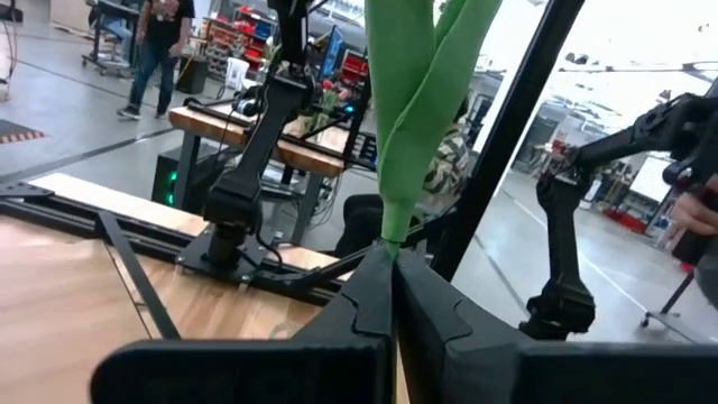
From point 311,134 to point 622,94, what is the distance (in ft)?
14.139

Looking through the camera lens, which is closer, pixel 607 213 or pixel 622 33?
pixel 622 33

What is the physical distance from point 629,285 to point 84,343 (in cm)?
463.5

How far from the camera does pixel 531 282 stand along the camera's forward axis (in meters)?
3.287

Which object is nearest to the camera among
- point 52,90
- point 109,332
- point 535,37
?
point 109,332

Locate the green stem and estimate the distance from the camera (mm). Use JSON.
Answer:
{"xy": [406, 112], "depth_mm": 96}

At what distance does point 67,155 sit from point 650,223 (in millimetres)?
6571

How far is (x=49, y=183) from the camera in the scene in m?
0.680

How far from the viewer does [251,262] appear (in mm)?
628

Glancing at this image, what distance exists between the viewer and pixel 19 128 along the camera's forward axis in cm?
278.5

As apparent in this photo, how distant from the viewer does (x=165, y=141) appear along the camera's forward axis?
11.602 ft

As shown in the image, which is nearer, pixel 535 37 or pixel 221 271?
pixel 535 37

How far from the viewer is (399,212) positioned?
0.322ft

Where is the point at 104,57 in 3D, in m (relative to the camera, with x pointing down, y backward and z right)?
(-1.955, -4.779, -3.411)

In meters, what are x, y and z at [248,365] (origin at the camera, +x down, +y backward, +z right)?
(0.015, -0.034, -0.011)

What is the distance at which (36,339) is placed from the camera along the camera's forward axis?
9.87 inches

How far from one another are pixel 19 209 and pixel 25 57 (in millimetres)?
4992

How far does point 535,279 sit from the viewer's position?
11.079 ft
